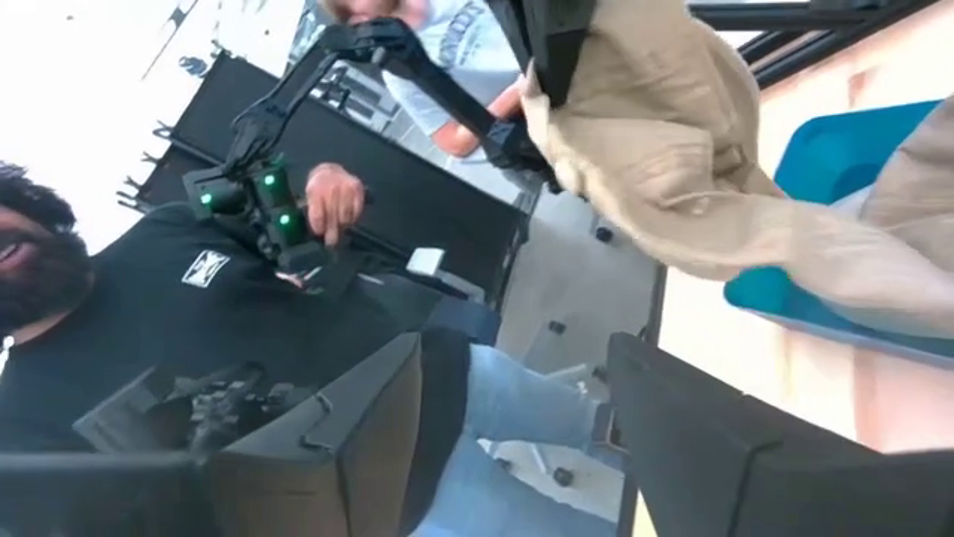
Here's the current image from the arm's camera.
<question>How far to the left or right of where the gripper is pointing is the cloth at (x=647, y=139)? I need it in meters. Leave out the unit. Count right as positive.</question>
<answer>0.074</answer>
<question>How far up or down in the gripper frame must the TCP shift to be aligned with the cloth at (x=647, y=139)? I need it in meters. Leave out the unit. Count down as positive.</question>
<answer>-0.034</answer>
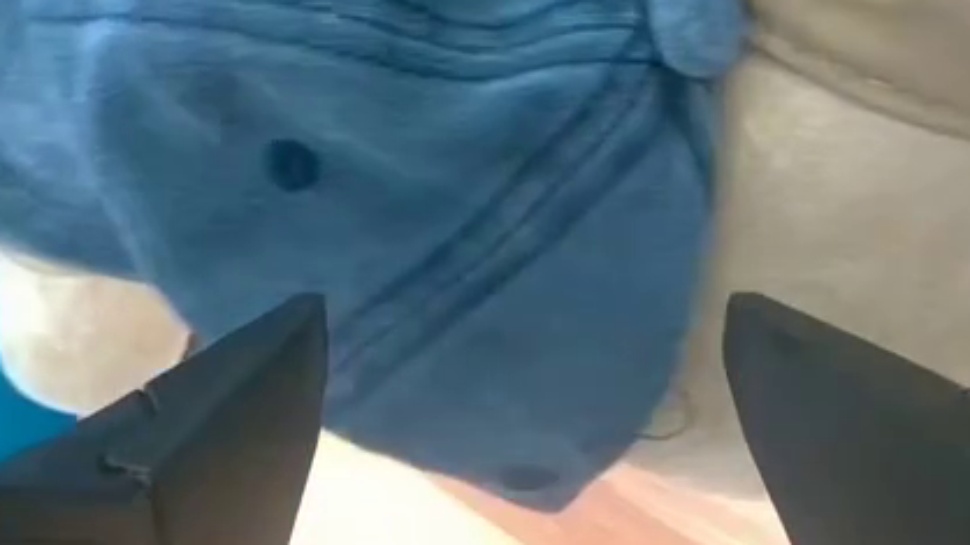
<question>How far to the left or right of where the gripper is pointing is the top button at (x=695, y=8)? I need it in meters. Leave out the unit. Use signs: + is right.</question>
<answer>0.027</answer>
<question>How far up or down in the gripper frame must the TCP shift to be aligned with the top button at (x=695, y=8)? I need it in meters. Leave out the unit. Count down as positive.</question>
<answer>-0.042</answer>
